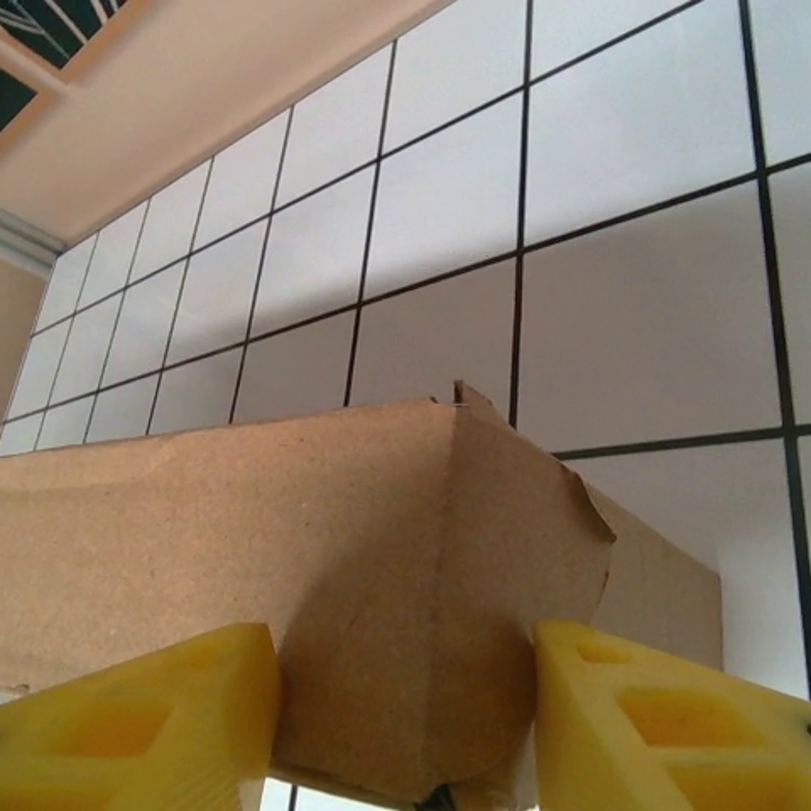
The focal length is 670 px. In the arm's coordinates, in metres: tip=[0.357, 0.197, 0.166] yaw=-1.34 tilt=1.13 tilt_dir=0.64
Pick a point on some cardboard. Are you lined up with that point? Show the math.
Cardboard: at (401, 539)
Where the gripper would land, going straight down: (394, 658)
Offset right in the image ≈ 0.009 m
Offset up in the image ≈ 0.013 m
Image right, in the arm's axes = (cos(yaw), sin(yaw)) = (cos(-1.34), sin(-1.34)) = (0.229, -0.973)
Image up, in the arm's axes = (-sin(yaw), cos(yaw)) = (0.973, 0.229)
Move = offset right * image right + offset up * image up = 0.009 * (0.229, -0.973) + 0.013 * (0.973, 0.229) = (0.015, -0.006) m
Goal = tip + move = (0.357, 0.197) + (0.015, -0.006) = (0.372, 0.191) m
Length of the move = sqrt(0.015^2 + (-0.006)^2) = 0.016 m
Lined up (within 0.02 m)? 0.016 < 0.02, so yes
